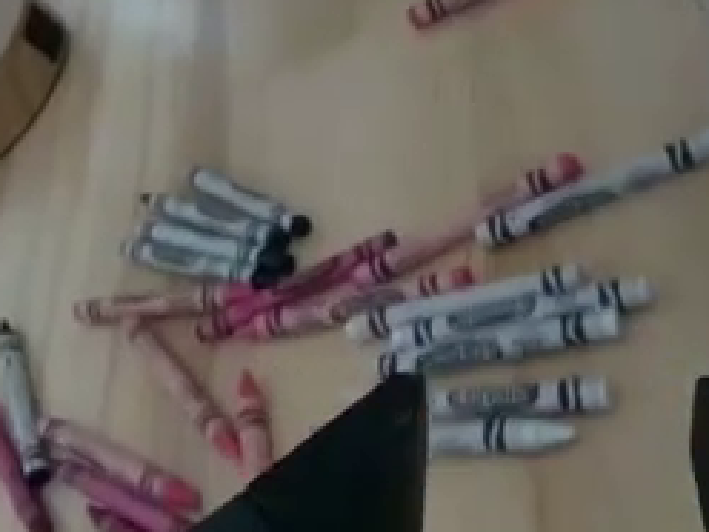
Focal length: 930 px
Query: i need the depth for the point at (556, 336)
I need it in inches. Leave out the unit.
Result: 10.3
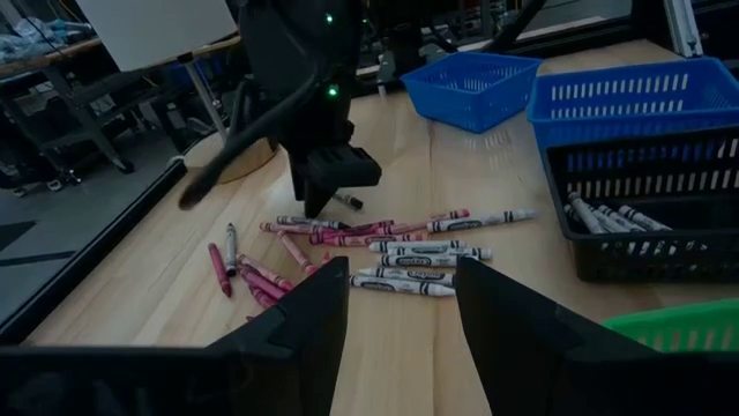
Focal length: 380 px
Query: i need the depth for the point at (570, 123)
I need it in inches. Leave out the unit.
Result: 12.4
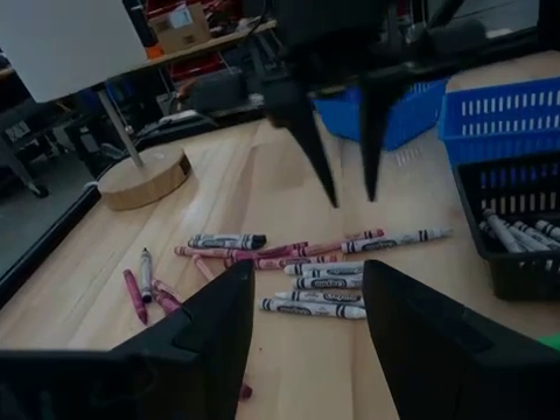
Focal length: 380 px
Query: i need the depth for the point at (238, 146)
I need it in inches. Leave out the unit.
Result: 24.4
